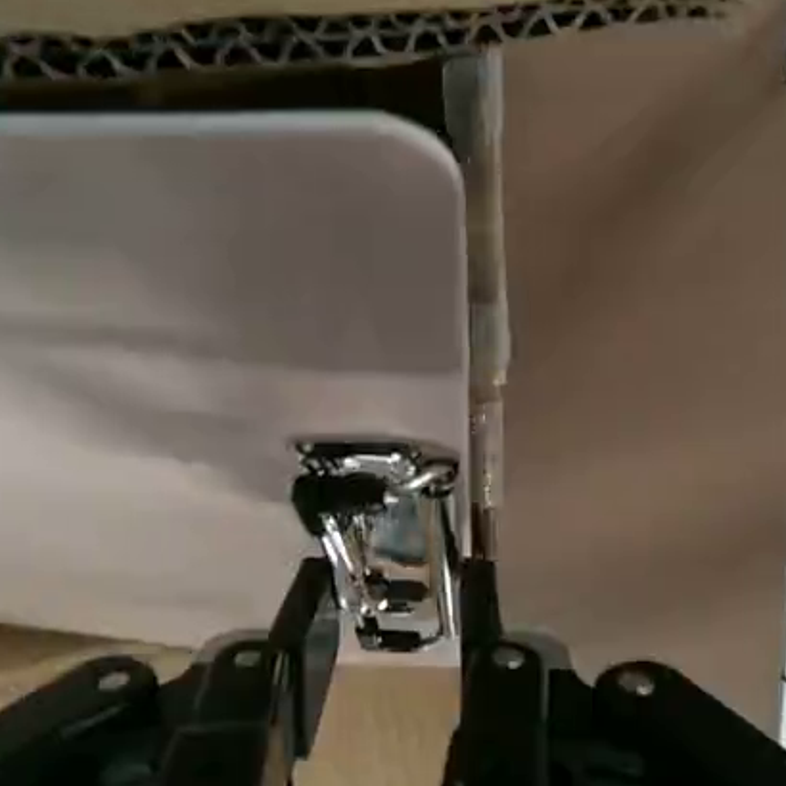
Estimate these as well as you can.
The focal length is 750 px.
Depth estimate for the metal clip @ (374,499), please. Approx. 0.136 m.
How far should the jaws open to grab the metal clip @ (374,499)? Approx. 0.026 m.
